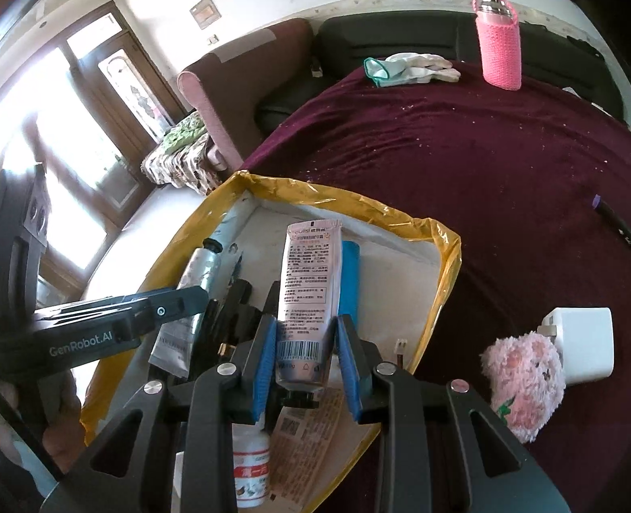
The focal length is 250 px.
Please tell me the depth of the pink tube at <307, 285> as seen from the camera. Use m.
About 0.131 meters.

Can you tell how far the spot at pixel <400, 359> is from the camera in m?
About 0.127 meters.

Please tell me whether the printed leaflet at <305, 447> or the spot at pixel <170, 345> is farther from the camera.
The spot at pixel <170, 345>.

